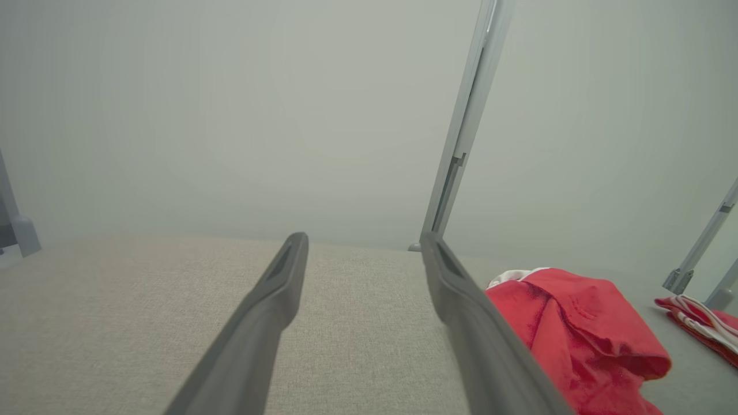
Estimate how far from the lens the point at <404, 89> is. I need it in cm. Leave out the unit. 62.3
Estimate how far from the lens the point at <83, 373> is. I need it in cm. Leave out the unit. 19.8
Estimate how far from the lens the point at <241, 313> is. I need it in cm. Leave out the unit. 6.8
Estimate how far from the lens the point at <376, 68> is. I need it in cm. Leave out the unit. 59.8
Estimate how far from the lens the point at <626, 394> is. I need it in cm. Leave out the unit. 21.7
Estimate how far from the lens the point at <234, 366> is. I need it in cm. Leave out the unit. 5.6
